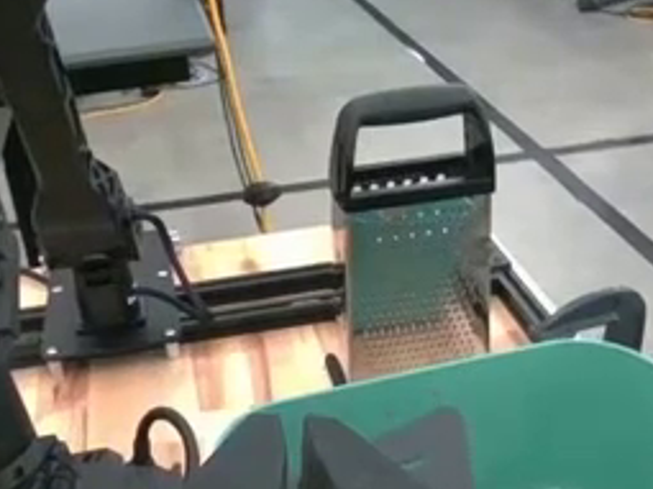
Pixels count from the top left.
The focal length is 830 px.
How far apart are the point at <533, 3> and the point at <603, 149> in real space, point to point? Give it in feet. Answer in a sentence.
The point at <533, 3> and the point at <603, 149> are 6.7 feet apart.
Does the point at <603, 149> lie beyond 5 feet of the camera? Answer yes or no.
yes
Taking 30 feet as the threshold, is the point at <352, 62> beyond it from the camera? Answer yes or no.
no
